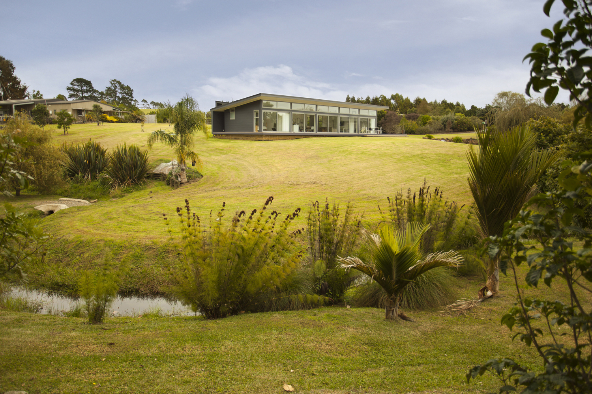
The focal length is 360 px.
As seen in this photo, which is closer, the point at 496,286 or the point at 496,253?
the point at 496,253

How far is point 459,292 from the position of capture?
5.87m

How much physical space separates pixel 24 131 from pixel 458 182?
1986 cm

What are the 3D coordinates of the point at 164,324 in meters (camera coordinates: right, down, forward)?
(-1.75, 1.70, 4.76)

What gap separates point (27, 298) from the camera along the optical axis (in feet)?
24.0

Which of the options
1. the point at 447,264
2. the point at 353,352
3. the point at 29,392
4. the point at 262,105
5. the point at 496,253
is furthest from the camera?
the point at 262,105

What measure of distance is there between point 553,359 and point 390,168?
62.5 ft

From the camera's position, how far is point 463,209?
10.8 meters

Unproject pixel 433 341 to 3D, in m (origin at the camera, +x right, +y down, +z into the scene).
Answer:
(1.53, 1.61, 3.99)

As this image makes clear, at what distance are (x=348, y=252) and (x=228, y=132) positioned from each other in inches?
1108

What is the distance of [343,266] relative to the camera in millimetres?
4457

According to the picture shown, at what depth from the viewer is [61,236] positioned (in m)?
10.2

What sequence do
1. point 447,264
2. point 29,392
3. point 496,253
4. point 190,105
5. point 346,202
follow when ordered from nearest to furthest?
1. point 496,253
2. point 29,392
3. point 447,264
4. point 346,202
5. point 190,105

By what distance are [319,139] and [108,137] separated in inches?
756

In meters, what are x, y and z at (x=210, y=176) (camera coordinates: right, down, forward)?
(-4.50, -1.09, 18.78)

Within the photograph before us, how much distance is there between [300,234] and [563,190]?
438 cm

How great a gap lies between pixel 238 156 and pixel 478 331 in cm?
2090

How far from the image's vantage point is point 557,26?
1.33 metres

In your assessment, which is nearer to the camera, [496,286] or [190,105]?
[496,286]

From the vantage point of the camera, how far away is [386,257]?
171 inches

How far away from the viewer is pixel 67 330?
4.18 m

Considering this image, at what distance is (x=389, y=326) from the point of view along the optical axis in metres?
4.36
